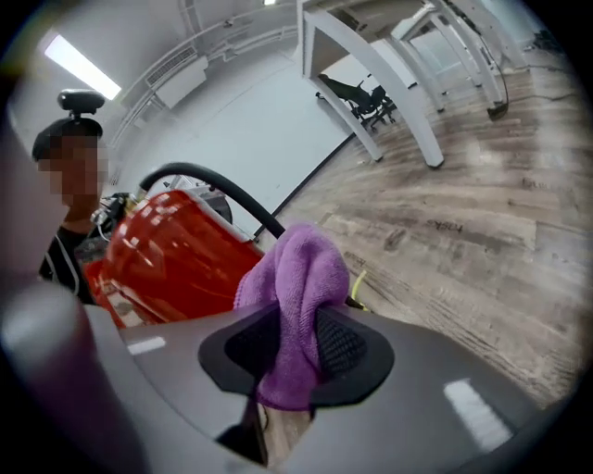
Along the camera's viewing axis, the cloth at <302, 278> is 95 mm out.
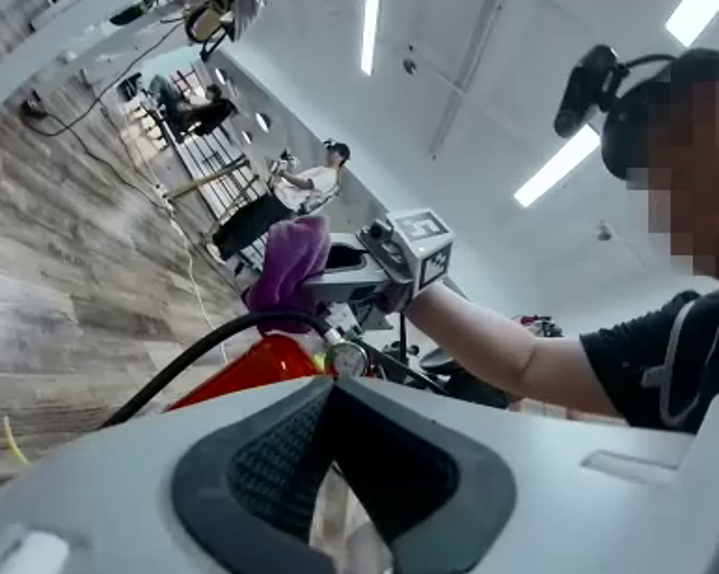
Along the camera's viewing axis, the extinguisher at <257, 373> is 227 mm out.
